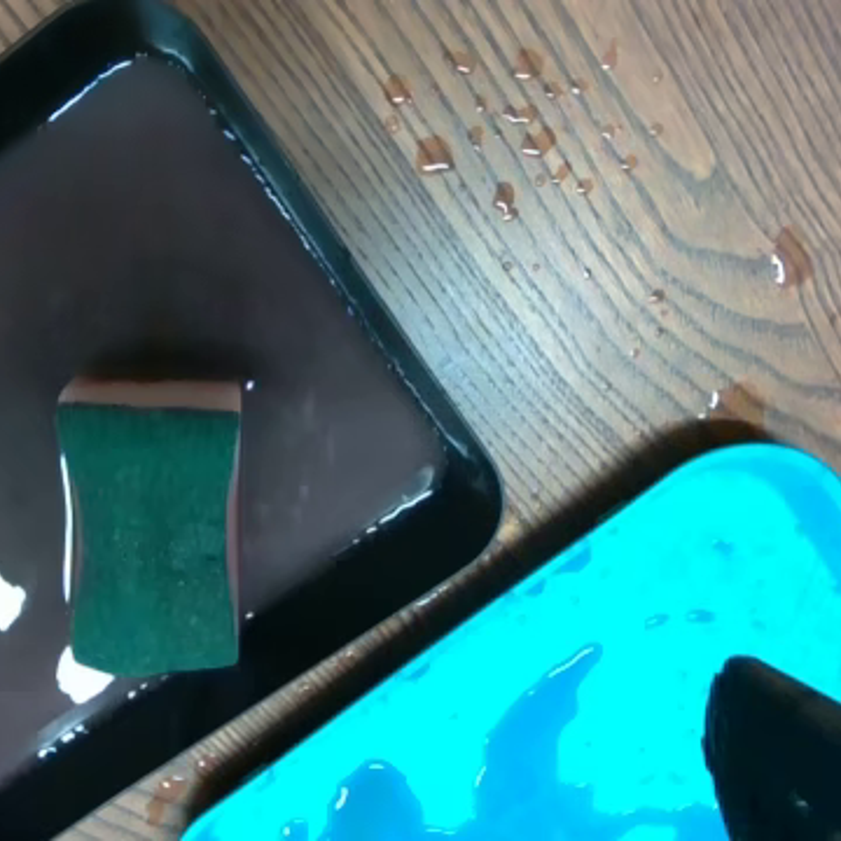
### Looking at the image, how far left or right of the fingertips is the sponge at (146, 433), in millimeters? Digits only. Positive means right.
-56

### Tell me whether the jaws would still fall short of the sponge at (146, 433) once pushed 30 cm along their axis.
No

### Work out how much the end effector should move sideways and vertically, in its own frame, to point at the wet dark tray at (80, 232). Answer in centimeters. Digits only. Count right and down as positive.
(-7.9, -2.2)

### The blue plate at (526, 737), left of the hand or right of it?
right

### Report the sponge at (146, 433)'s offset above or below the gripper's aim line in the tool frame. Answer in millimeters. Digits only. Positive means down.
28

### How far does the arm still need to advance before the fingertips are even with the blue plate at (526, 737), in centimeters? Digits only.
14.7

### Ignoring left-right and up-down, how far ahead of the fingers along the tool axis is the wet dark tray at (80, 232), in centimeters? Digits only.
16.4

